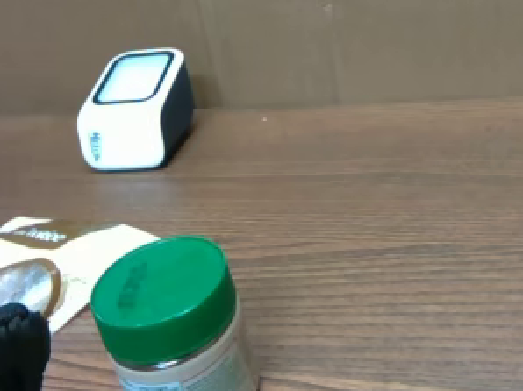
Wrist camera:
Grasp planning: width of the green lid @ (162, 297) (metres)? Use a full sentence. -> The true width of the green lid @ (162, 297) is 0.061 m.
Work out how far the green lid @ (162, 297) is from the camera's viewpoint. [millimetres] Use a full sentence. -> In camera coordinates, the green lid @ (162, 297) has a depth of 263 mm.
